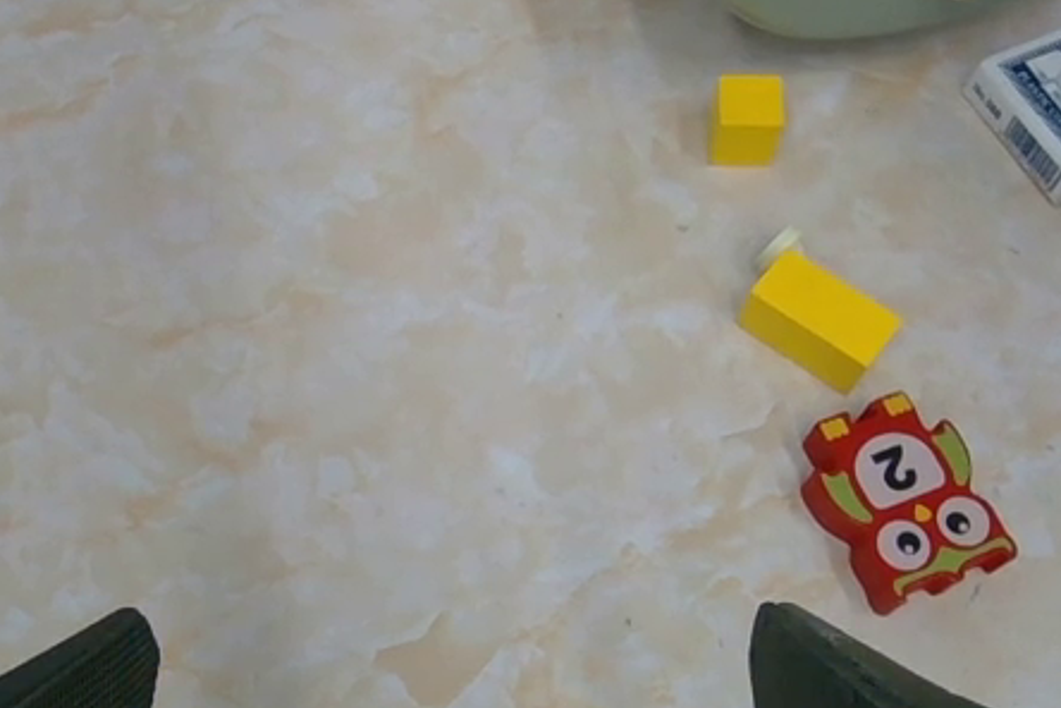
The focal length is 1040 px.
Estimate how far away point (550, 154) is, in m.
0.433
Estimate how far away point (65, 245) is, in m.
0.429
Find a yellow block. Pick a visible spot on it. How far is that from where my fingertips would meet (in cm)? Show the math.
Where the fingertips would meet: at (452, 630), depth ~ 14.9 cm
Yellow block: at (749, 118), depth ~ 40.5 cm
Forward = object depth - fingertip depth = 40.5 - 14.9 = 25.6 cm
Right of the fingertips ~ 11.7 cm
Down from the fingertips ~ -16.8 cm
Total distance = sqrt(forward**2 + right**2 + down**2) = sqrt(25.6**2 + 11.7**2 + (-16.8)**2) = 32.8 cm
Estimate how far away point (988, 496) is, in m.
0.372
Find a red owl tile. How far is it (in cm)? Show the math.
Location: (887, 496)
Edge pixels: (856, 417), (944, 589)
Apparent size = sqrt((944 - 856)**2 + (589 - 417)**2) = 193 px
Actual size ~ 6.6 cm
Distance = focal length * actual size / apparent size = 1040 * 6.6 / 193 = 35.6 cm
